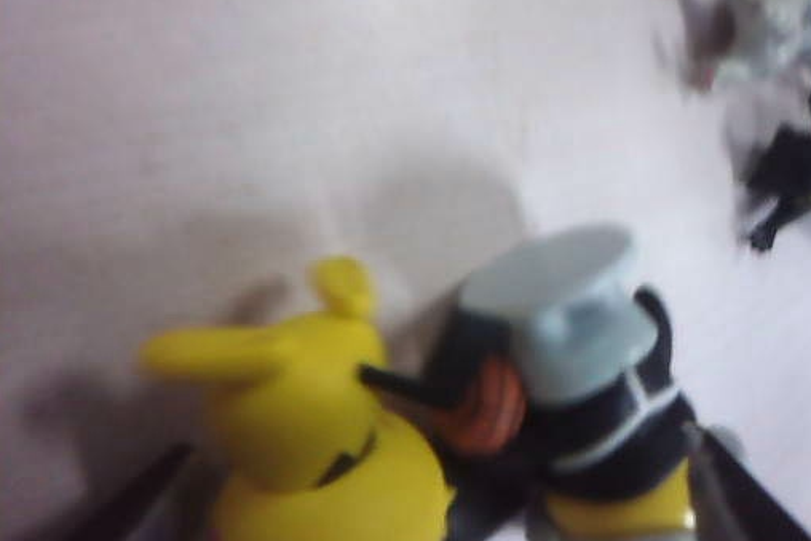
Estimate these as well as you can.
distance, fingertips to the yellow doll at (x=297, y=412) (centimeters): 2
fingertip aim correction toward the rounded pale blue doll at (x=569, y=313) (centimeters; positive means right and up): (2, 0)
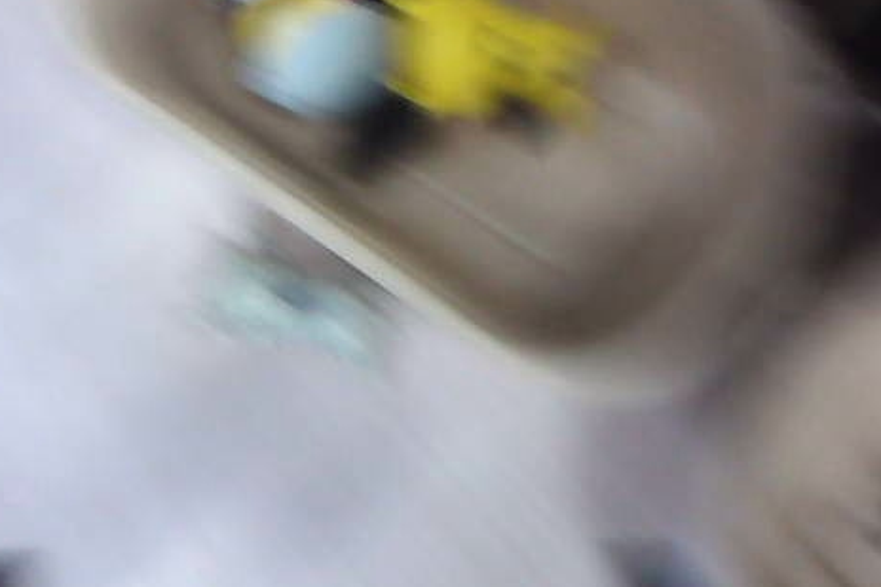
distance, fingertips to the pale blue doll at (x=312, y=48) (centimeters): 16
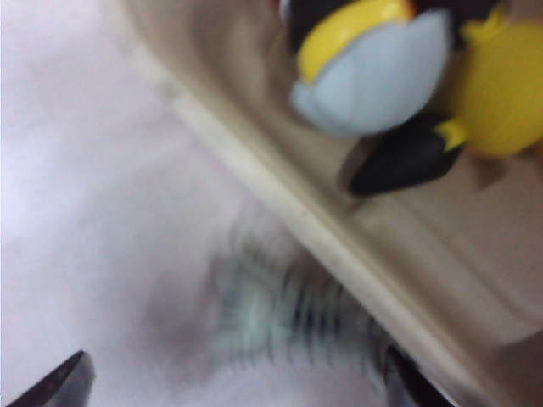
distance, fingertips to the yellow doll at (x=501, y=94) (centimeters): 9
